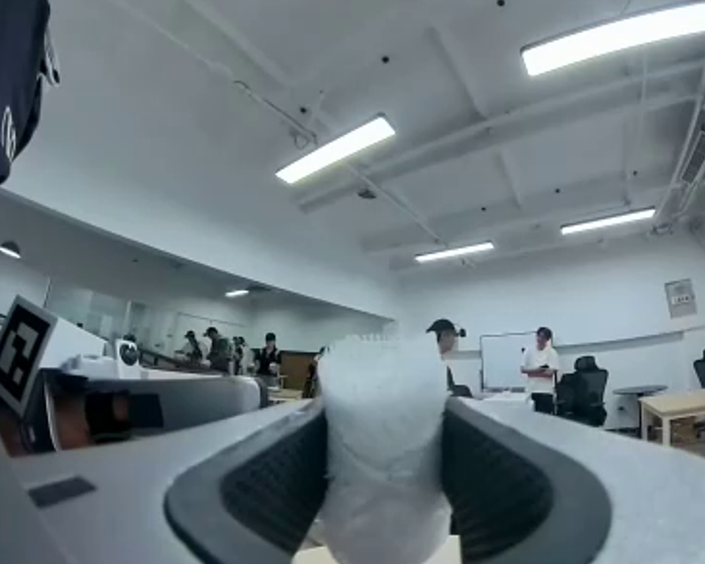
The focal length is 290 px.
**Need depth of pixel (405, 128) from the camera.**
9.8 ft

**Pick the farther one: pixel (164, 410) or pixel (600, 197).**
pixel (600, 197)

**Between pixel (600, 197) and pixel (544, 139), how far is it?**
4.5 ft

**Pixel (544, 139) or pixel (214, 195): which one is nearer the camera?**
pixel (544, 139)

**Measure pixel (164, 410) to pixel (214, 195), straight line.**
12.5 ft

